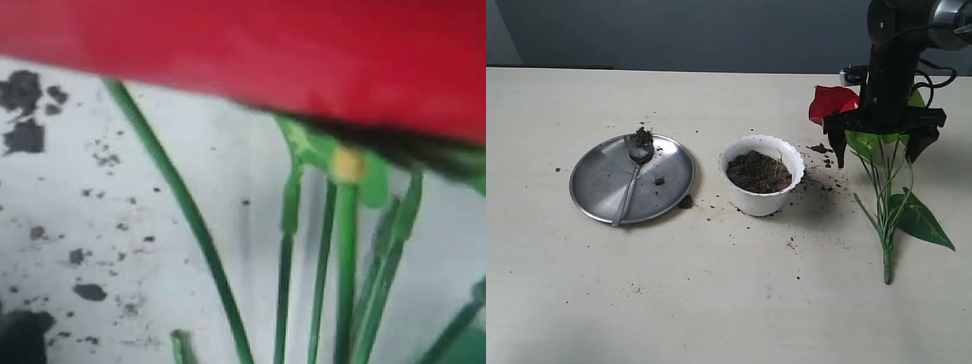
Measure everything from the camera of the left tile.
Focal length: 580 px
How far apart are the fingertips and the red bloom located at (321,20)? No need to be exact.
0.09m, roughly.
